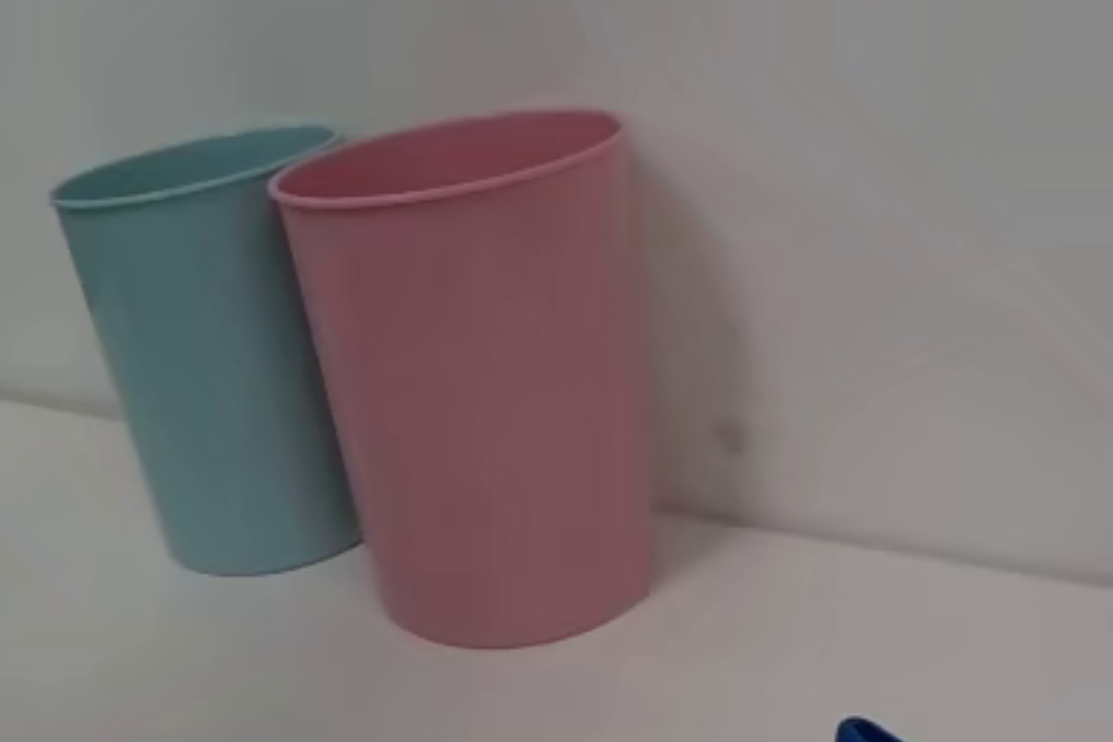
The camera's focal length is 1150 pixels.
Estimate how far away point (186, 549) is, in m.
0.662
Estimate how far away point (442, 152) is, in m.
0.594
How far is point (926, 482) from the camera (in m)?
0.535
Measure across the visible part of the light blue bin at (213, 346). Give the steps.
Real size: about 26.3 cm
Edge pixels: (189, 144), (265, 575)
Apparent size = sqrt((265 - 189)^2 + (575 - 144)^2) = 438 px
